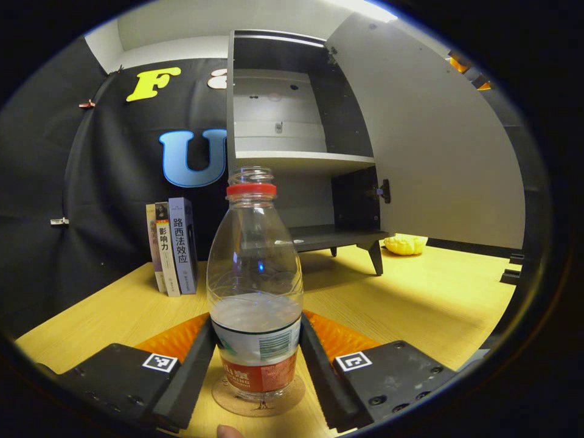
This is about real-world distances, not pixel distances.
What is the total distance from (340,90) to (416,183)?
0.436 metres

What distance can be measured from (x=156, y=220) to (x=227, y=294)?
33.1 centimetres

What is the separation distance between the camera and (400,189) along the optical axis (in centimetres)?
36.8

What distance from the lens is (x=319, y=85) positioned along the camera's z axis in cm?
61.2

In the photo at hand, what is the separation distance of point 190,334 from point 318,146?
70.4 centimetres

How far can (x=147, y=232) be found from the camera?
603 mm

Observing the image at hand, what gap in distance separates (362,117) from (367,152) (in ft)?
0.377

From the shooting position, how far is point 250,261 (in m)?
0.098

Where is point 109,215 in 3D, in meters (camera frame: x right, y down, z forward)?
(-0.726, -0.021, 0.529)

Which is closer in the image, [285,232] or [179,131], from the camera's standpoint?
[285,232]

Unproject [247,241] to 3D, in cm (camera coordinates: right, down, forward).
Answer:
(-2.3, 1.4, 10.1)

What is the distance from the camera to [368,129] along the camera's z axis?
434mm

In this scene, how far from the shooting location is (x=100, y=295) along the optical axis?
0.855 feet

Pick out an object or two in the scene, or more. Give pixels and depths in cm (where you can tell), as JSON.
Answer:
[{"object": "round cork coaster", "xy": [258, 398]}, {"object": "pale wood table", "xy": [415, 304]}, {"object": "cabinet", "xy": [293, 161], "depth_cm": 38.7}]

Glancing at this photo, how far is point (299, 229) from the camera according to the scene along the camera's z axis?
0.573m

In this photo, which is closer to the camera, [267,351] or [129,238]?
[267,351]

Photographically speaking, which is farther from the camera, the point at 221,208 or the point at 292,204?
the point at 221,208

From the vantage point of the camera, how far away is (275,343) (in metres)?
0.093
